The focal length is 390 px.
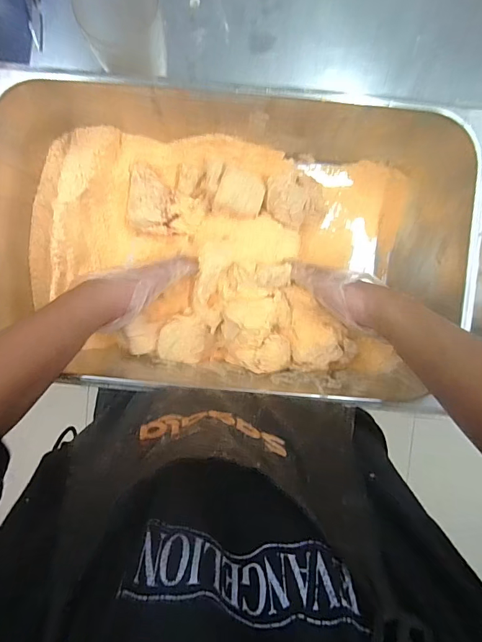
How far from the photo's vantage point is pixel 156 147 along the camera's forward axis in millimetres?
510

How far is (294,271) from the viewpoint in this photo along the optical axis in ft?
1.48

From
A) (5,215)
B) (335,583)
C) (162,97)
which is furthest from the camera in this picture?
(5,215)

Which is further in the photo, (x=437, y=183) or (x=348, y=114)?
(x=437, y=183)

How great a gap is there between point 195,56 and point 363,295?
15.60 inches

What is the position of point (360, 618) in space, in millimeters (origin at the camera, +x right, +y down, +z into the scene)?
(52, 132, 188)

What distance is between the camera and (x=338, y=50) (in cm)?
52.0

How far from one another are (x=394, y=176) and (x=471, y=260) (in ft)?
0.58

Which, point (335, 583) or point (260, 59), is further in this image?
point (260, 59)

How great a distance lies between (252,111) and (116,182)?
202mm

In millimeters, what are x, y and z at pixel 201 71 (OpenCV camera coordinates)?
(-55, -346, 513)

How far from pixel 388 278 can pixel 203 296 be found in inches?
10.56

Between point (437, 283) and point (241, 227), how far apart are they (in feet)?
0.78

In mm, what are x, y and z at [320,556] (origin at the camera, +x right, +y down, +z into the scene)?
(39, 118, 210)

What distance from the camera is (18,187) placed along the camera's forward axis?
44.7cm

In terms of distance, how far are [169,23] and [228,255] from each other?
13.39 inches

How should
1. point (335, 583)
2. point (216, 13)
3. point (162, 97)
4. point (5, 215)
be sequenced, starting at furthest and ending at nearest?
point (216, 13), point (5, 215), point (162, 97), point (335, 583)

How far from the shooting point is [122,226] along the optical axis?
1.723 ft

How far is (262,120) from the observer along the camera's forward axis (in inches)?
16.83

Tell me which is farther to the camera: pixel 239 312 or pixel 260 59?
pixel 260 59

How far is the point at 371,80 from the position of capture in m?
0.54

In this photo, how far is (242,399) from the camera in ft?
1.21

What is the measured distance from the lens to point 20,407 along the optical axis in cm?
34.4
